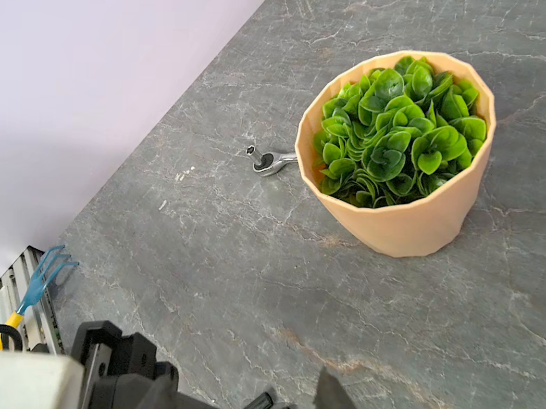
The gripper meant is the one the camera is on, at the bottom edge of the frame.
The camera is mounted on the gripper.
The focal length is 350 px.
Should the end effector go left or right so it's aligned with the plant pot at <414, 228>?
Right
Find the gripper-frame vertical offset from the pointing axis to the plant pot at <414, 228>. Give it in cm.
Down by 4.4 cm
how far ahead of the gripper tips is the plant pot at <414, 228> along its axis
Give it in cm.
15.0 cm
